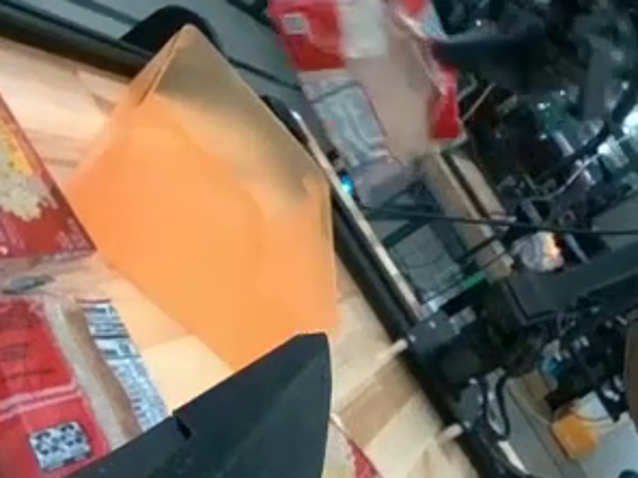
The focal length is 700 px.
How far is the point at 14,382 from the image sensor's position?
306 millimetres

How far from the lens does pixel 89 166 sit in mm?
432

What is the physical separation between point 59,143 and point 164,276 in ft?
0.366

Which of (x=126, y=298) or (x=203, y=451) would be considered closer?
(x=203, y=451)

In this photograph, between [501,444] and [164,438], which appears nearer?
[164,438]

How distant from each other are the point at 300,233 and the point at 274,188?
0.069 metres

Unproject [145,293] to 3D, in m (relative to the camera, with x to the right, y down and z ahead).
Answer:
(-0.104, 0.034, 0.443)

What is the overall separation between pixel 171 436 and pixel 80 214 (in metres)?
0.365

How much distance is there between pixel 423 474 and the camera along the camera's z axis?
63.1 centimetres

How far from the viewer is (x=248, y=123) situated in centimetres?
62.8

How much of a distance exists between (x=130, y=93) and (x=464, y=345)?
0.434 m

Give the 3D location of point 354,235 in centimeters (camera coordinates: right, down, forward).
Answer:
(4.5, -0.4, 83.2)

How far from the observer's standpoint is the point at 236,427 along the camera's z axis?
2.97 inches

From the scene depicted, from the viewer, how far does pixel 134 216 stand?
416mm

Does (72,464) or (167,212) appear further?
(167,212)

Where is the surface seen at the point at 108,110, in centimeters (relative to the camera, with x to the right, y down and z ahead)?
(-15.2, -9.4, 53.8)

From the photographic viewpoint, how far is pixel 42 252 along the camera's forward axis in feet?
1.177

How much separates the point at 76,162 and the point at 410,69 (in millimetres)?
238

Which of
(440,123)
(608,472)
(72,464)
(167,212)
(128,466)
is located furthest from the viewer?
(608,472)

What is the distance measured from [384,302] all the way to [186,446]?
72.3 centimetres

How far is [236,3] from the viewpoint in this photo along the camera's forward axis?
411.5 cm

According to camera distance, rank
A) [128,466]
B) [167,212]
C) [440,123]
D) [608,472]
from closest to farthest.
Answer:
[128,466], [167,212], [440,123], [608,472]

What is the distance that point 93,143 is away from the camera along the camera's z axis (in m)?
0.489
